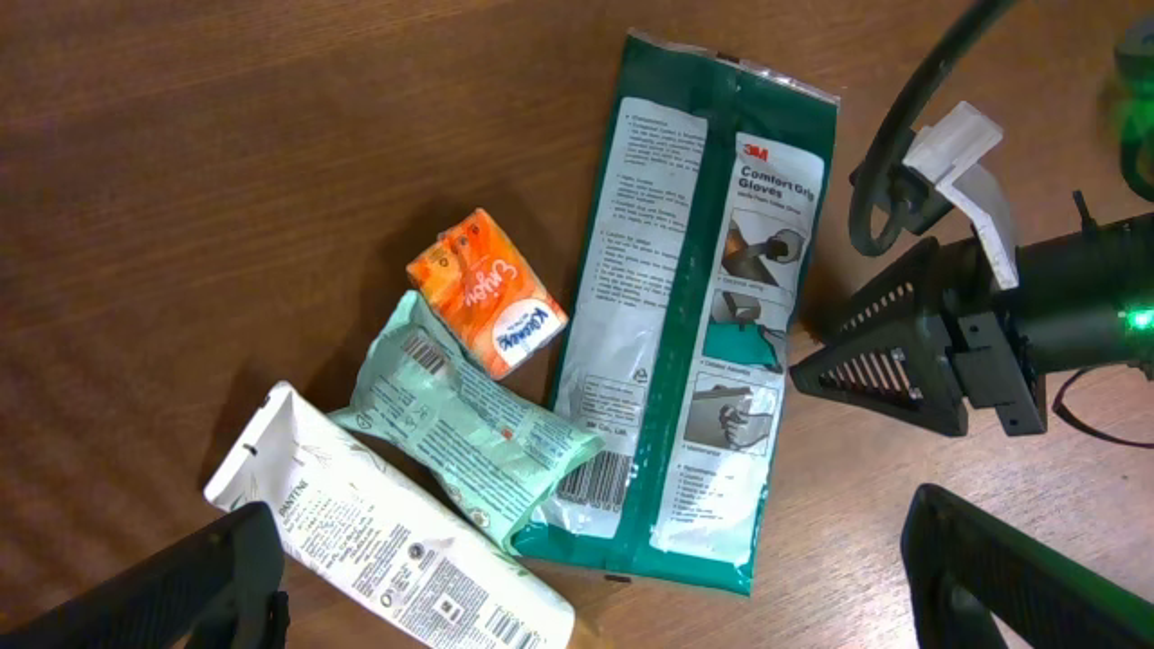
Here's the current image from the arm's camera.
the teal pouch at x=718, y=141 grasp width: 11.9 cm
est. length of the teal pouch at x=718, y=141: 30.0 cm
